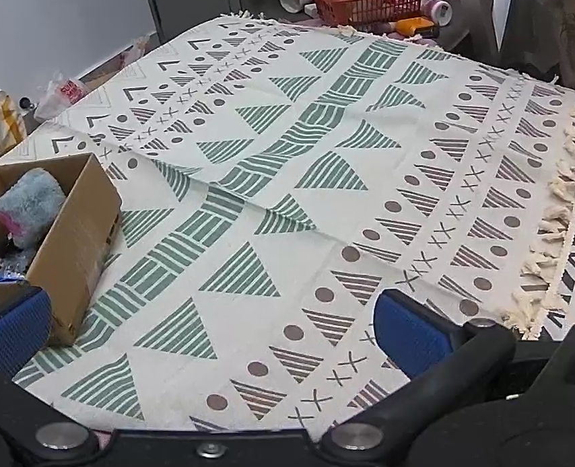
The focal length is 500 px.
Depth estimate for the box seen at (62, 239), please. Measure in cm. Approximately 43.7 cm
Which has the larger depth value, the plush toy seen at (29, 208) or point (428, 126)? Point (428, 126)
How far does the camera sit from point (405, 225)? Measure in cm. Approximately 50.0 cm
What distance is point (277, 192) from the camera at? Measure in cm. Approximately 54.5 cm
